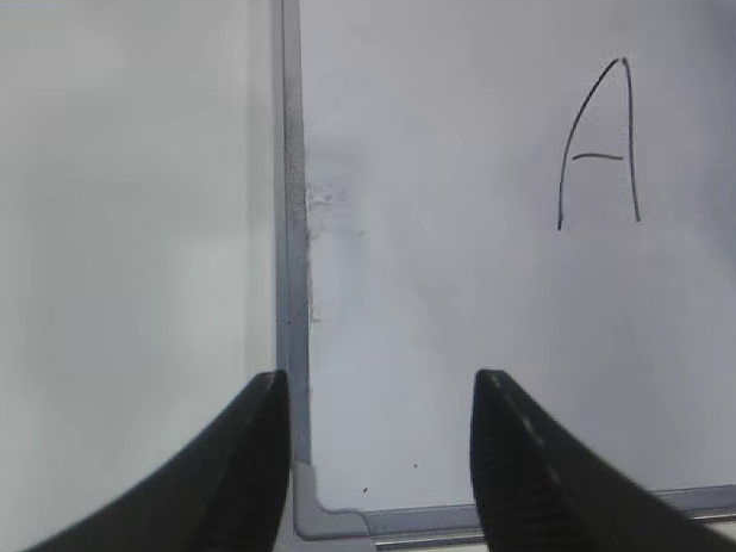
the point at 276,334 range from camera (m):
0.305
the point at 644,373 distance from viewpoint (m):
0.325
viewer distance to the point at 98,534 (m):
0.067
